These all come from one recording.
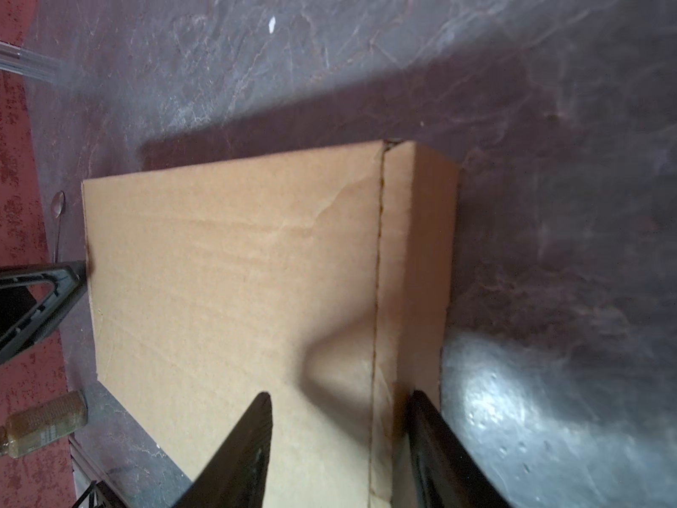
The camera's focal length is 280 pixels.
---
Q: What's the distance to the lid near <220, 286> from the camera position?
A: Roughly 12.7 cm.
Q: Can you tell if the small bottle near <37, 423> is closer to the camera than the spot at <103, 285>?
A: Nope.
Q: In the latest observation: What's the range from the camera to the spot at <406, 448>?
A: Roughly 9.0 cm.
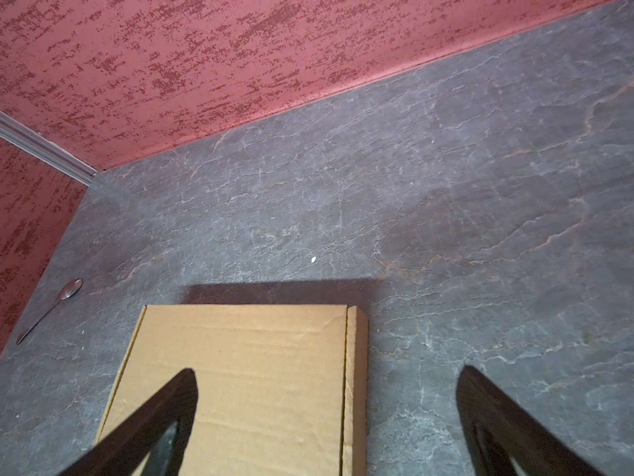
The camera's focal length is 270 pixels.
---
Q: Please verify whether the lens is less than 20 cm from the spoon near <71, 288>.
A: Nope.
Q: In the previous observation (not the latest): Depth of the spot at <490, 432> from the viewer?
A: Roughly 12.0 cm.
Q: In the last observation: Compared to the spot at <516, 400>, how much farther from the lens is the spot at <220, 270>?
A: Roughly 18.4 cm.
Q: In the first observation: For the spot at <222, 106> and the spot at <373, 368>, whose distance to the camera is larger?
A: The spot at <222, 106>.
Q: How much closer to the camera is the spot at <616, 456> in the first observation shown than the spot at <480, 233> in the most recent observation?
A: 17.2 cm.
